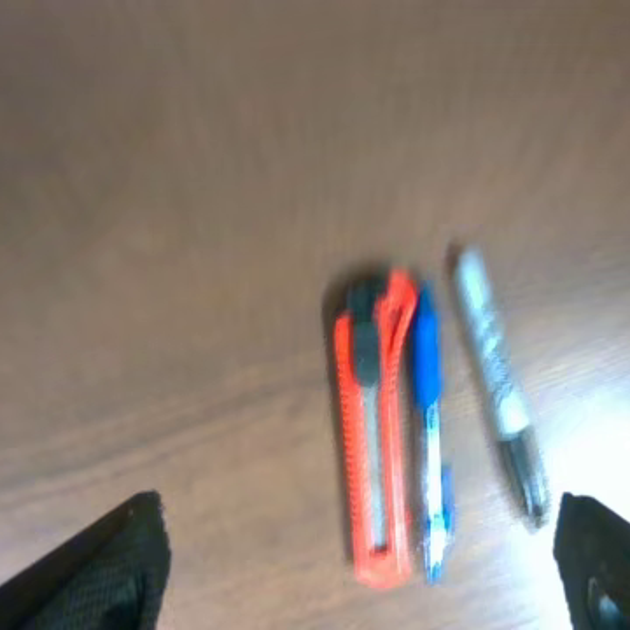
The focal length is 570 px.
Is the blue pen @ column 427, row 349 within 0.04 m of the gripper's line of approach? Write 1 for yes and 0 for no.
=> 0
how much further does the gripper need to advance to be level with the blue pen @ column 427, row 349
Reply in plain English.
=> 0.158 m forward.
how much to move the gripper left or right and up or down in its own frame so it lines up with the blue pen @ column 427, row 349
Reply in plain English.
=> Go 0.027 m right and 0.052 m down.
